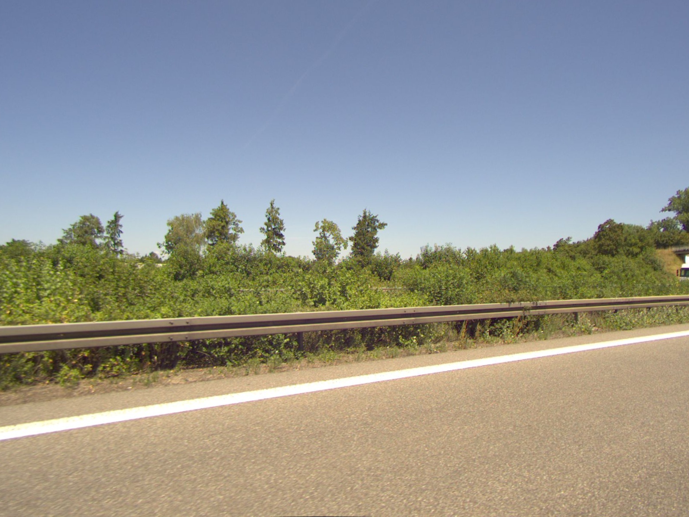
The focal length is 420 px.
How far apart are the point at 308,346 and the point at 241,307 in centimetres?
128

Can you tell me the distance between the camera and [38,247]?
27.2m

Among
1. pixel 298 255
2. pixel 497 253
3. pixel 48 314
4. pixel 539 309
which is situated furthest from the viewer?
pixel 497 253

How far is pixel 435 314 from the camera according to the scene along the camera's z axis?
814 centimetres

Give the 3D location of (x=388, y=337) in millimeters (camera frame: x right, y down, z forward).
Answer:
(956, 1668, 9308)

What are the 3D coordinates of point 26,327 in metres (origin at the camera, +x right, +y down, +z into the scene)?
(-3.59, 0.75, 4.61)

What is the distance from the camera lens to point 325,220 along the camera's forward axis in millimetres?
62105

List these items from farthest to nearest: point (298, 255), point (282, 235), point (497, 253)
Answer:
1. point (282, 235)
2. point (497, 253)
3. point (298, 255)

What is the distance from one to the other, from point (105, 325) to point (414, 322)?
5.52 m

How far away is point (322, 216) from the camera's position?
62847 mm

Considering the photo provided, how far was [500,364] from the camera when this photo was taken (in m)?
6.46

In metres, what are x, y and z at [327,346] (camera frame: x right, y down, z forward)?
(-0.29, 1.38, 6.93)

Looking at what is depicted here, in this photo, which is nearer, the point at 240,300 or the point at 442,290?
the point at 240,300

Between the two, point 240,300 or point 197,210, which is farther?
point 197,210

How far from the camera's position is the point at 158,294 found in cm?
632

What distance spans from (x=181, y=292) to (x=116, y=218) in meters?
72.0

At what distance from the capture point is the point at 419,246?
4777cm

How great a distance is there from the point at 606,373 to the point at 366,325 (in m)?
3.71

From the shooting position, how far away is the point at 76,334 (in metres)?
4.93

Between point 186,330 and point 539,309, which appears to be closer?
point 186,330

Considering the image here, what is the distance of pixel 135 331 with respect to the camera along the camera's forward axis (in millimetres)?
5269

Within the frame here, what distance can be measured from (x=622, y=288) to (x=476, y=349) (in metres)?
8.29

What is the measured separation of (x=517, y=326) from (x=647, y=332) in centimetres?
310
